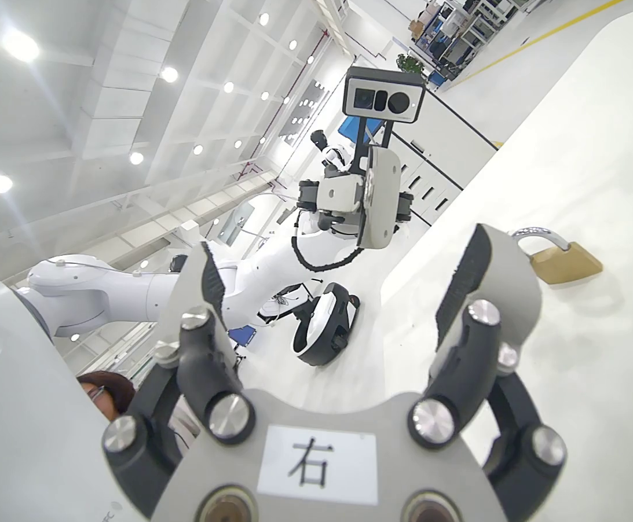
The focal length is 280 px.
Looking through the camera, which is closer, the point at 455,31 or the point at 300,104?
the point at 455,31

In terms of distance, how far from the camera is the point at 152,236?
467.8 cm

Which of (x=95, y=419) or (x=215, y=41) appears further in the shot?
(x=215, y=41)

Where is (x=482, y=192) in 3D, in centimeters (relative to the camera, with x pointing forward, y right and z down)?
(43.0, 27.1, -11.1)

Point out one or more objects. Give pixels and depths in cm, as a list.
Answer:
- brass padlock (563, 261): 20.5 cm

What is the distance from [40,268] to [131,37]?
3708mm

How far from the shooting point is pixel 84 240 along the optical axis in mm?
4022

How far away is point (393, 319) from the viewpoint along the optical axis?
0.467m

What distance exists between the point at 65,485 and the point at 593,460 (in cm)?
45.5

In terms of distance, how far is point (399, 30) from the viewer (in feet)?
12.290

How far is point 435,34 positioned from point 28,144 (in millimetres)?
5610

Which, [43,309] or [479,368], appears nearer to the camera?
[479,368]

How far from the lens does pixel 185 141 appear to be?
434.8 cm

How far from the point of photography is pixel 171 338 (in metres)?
0.087

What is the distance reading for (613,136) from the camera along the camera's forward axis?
24.1 cm

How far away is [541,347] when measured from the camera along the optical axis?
20.7 cm

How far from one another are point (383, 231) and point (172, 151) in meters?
5.099

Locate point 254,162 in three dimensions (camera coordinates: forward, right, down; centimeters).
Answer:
(546.1, -119.3, -199.1)
